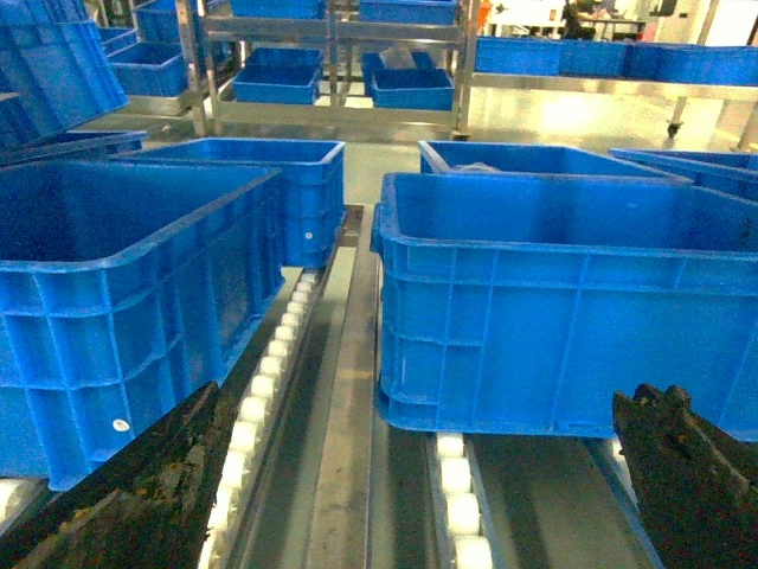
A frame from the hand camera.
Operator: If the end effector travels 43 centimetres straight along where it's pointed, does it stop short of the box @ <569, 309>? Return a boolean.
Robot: false
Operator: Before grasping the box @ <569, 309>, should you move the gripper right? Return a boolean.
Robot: true
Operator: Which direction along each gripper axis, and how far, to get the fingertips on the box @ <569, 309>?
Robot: 12.0 centimetres to the right; 11.2 centimetres down; 21.0 centimetres forward
